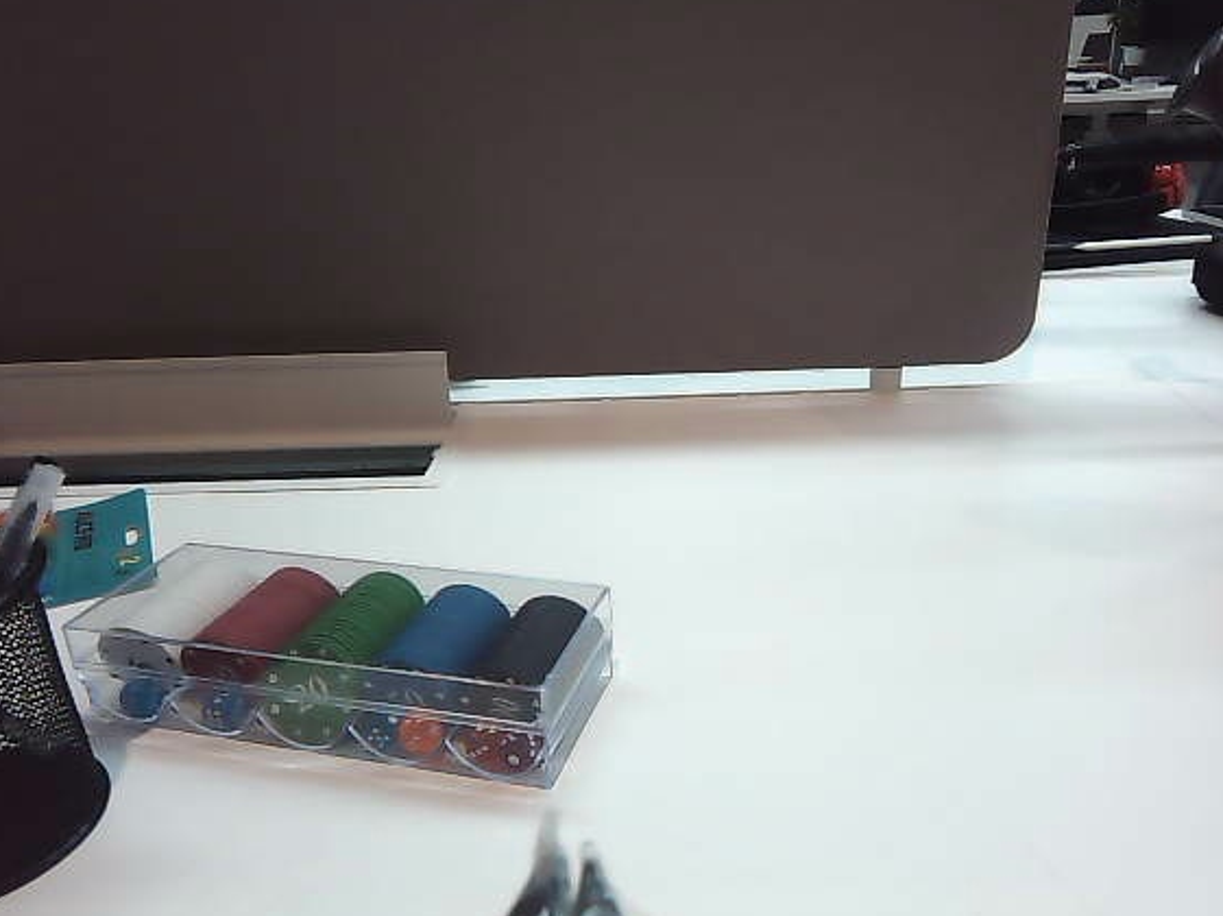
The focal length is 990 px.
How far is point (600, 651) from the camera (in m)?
0.404
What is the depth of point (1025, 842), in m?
0.327
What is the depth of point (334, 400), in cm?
69.7
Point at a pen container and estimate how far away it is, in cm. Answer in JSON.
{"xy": [7, 722], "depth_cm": 31.5}
